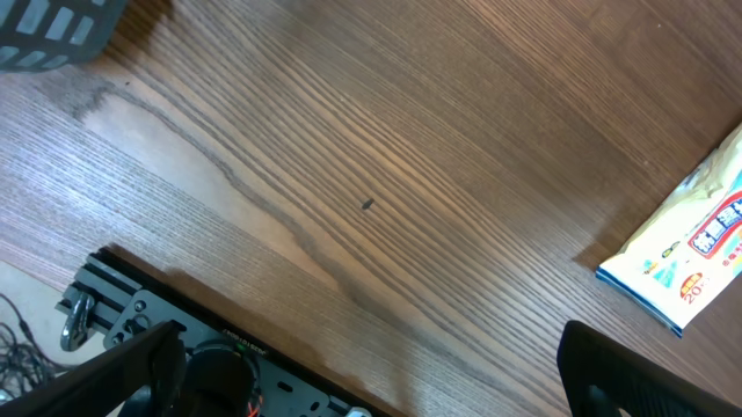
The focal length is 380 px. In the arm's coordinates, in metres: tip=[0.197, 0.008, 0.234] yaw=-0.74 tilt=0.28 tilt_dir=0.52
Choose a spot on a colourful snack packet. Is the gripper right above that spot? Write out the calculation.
Colourful snack packet: pixel (676, 264)
Where the gripper would land: (346, 194)
Gap right in the image ≈ 0.332 m
Gap up in the image ≈ -0.070 m
Image right, in the arm's axes = (cos(yaw), sin(yaw)) = (cos(-0.74), sin(-0.74)) = (0.738, -0.674)
Image up, in the arm's axes = (-sin(yaw), cos(yaw)) = (0.674, 0.738)
Move = gap right × image right + gap up × image up = 0.332 × (0.738, -0.674) + (-0.070) × (0.674, 0.738) = (0.198, -0.275) m
Goal = tip + move = (0.197, 0.008) + (0.198, -0.275) = (0.395, -0.267) m
Distance to move = √(0.198² + (-0.275)²) = 0.339 m
Lined up (within 0.02 m)? 0.339 ≥ 0.02, so no
